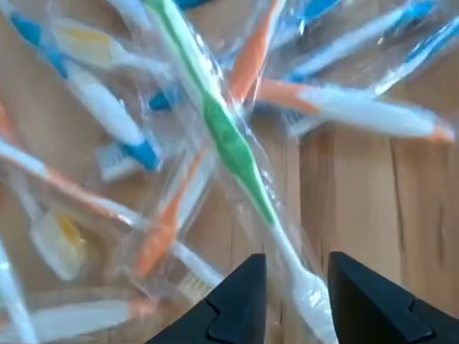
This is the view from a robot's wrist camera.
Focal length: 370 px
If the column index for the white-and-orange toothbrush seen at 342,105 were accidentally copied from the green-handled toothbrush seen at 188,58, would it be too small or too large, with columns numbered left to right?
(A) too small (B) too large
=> A
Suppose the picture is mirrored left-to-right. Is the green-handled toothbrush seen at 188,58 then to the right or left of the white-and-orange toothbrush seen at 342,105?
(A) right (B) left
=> A
